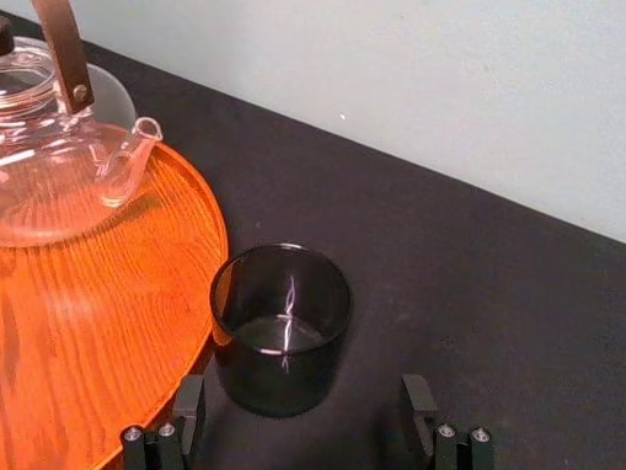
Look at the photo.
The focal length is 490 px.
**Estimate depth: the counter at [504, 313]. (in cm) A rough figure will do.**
Its depth is about 30 cm.

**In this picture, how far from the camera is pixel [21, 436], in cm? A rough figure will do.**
22 cm, roughly.

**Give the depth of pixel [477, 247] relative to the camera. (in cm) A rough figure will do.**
The depth is 34 cm.

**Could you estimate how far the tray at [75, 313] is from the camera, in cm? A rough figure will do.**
About 27 cm from the camera.

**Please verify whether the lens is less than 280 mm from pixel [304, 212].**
No

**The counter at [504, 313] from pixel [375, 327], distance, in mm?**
Roughly 83 mm in a straight line.

